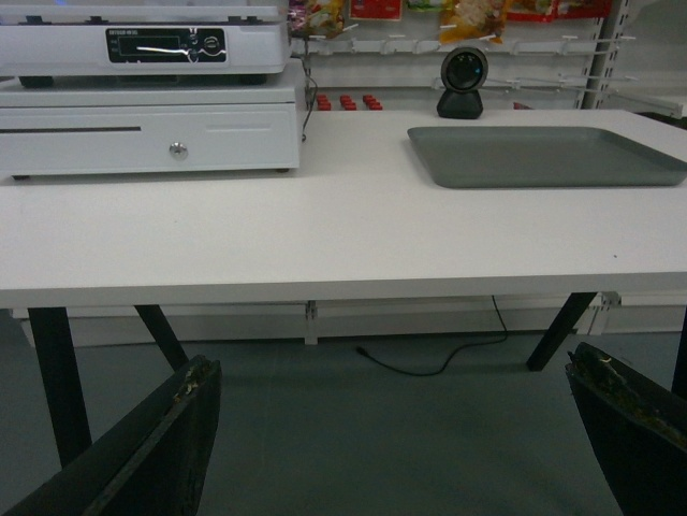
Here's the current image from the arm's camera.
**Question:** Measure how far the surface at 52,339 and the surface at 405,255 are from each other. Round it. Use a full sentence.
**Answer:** The vector from the surface at 52,339 to the surface at 405,255 has a length of 0.47 m.

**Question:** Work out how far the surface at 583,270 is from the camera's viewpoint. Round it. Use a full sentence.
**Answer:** The distance from the camera to the surface at 583,270 is 0.39 m.

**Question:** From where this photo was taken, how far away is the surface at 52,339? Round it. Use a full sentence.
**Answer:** The camera sees the surface at 52,339 at a depth of 0.55 m.

